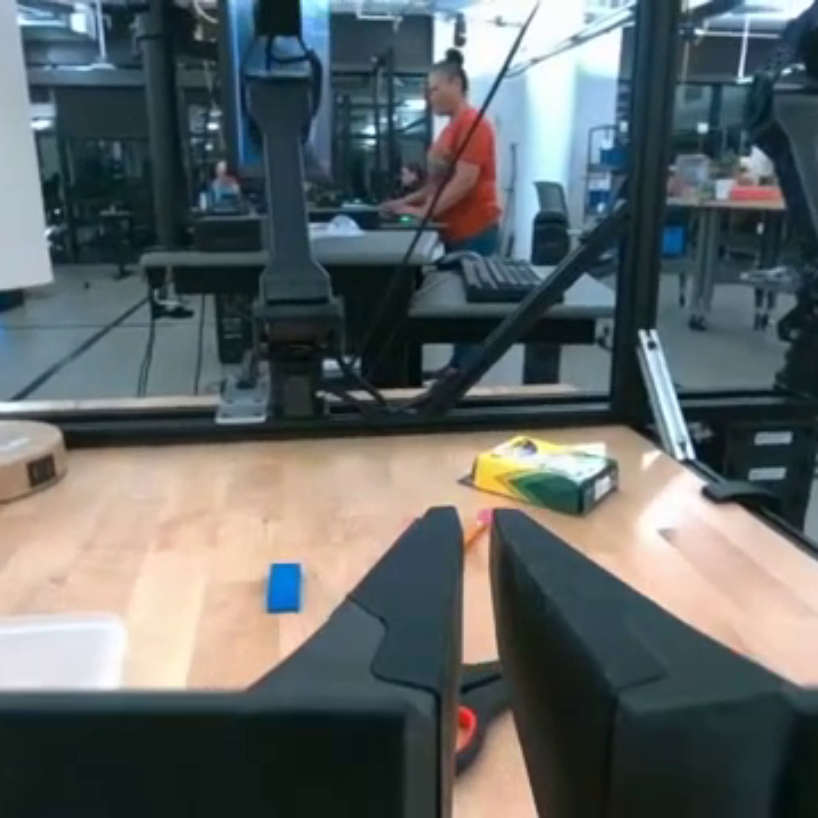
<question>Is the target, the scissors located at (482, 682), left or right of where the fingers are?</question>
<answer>right</answer>
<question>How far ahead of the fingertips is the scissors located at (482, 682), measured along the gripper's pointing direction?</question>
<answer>about 207 mm</answer>
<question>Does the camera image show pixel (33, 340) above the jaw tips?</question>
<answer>yes</answer>
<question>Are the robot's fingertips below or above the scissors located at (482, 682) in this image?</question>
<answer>above</answer>
